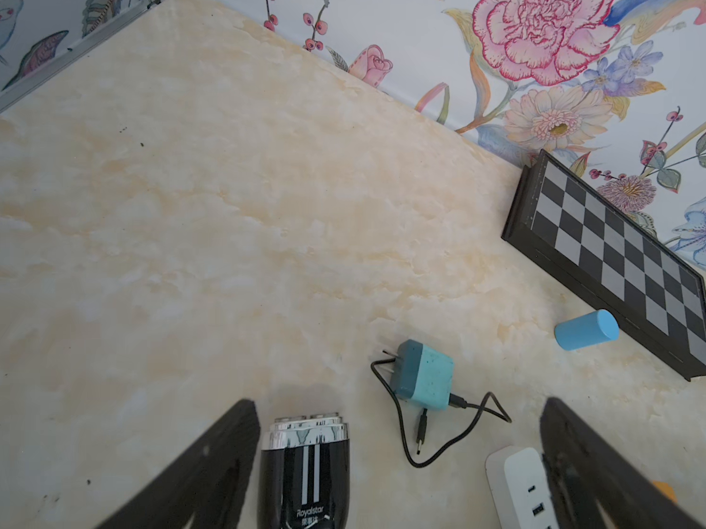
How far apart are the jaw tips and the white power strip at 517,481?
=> The white power strip at 517,481 is 224 mm away.
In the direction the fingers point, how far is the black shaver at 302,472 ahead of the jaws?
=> The black shaver at 302,472: 51 mm.
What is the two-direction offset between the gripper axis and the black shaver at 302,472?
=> In the gripper frame, pointing the fingers straight at the black shaver at 302,472 calls for a shift of 60 mm to the left and 119 mm down.
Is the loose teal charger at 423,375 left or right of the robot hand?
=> Should be right.
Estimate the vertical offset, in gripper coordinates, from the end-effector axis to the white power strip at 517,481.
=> The TCP, moving up or down in the gripper's own frame to center on the white power strip at 517,481, needs to go 188 mm down.
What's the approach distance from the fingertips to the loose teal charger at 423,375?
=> 120 mm in the pointing direction.
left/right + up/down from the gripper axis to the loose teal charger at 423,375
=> You'd move 18 mm to the right and 120 mm down.
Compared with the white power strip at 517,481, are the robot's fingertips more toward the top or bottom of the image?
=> The robot's fingertips are nearer the top of the image than the white power strip at 517,481.
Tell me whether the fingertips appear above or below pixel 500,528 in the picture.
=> The fingertips appear above pixel 500,528 in the picture.
